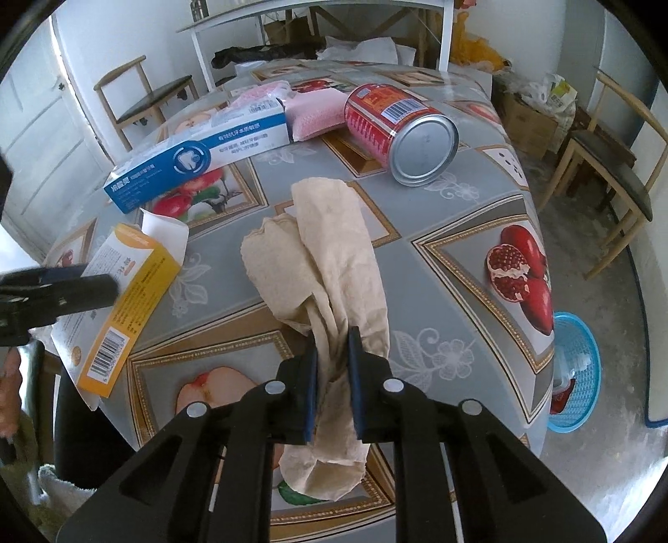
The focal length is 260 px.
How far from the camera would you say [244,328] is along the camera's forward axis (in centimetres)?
13.7

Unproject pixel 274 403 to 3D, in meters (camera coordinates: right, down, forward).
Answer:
(-0.017, 0.039, 0.070)

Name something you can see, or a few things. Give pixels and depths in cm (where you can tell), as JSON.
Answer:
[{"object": "blue toothpaste box", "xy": [201, 159], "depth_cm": 20.7}, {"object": "blue basket", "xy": [580, 376]}, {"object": "pink packet", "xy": [313, 113], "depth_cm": 21.3}, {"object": "red can", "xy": [397, 125], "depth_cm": 14.5}, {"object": "grey fruit-print cloth", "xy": [472, 251], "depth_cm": 14.7}, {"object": "crumpled beige paper towel", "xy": [326, 259], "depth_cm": 11.5}]

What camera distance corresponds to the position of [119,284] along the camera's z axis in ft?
0.40

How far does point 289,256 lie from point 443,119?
141 millimetres

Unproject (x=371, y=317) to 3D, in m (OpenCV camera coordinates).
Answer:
(0.019, 0.020, 0.119)

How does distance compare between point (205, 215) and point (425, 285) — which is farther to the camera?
point (205, 215)

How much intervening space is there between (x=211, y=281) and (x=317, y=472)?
12.8 cm

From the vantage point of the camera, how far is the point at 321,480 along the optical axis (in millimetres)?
87

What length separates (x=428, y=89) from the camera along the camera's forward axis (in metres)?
0.33

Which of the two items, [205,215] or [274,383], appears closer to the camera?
[274,383]

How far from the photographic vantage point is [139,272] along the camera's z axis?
0.13 metres

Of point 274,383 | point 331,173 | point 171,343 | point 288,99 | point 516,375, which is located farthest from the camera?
point 288,99

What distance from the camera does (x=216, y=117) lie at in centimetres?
19.9

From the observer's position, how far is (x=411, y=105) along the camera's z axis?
14.4 cm

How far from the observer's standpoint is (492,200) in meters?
0.17

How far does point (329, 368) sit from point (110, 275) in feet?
0.51

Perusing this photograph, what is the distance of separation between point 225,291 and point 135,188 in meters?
0.17
